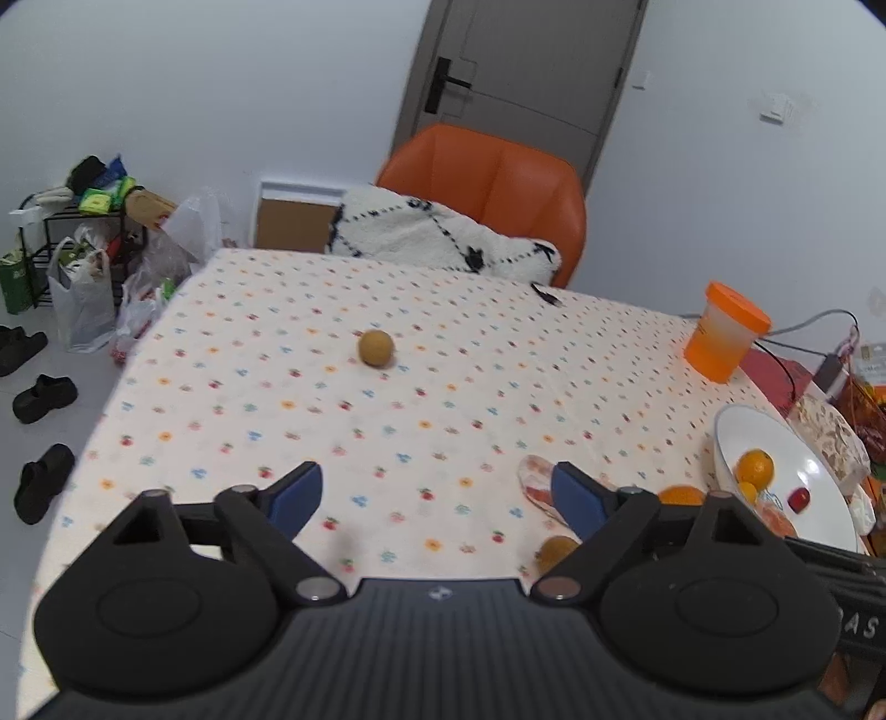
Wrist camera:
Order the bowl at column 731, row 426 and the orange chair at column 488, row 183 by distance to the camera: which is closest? the bowl
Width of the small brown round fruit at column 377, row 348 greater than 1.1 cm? yes
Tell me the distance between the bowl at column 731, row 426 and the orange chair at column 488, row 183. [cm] about 76.2 cm
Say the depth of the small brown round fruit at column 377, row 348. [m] about 0.294 m
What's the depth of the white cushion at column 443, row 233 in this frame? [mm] about 792 mm
